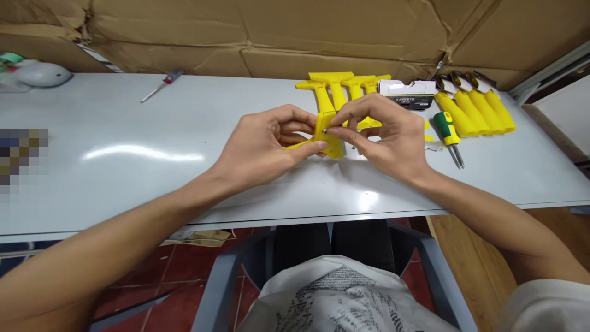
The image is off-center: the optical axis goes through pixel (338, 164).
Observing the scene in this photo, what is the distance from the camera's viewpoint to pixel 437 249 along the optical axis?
0.392 meters

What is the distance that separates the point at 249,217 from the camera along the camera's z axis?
20.5 centimetres

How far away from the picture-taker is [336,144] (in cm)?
20.3

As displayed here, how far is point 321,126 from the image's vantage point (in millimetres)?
161

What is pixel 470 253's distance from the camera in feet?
2.731

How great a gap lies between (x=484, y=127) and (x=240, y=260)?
2.246 feet

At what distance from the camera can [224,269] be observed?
342 millimetres

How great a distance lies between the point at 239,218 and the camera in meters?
0.203

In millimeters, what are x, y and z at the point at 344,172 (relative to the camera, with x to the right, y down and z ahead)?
(10, 18, 238)

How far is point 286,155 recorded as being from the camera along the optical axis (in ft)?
0.465

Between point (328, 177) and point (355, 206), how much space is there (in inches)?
2.86

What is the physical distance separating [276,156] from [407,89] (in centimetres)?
31.7

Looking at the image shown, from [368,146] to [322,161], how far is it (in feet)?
0.362

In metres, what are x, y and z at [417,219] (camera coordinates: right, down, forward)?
(0.582, 0.526, 1.074)

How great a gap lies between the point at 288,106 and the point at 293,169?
0.410 ft

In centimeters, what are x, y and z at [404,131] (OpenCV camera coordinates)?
(5.8, -3.9, 12.8)

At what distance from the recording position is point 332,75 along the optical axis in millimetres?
304

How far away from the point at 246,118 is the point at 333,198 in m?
0.171
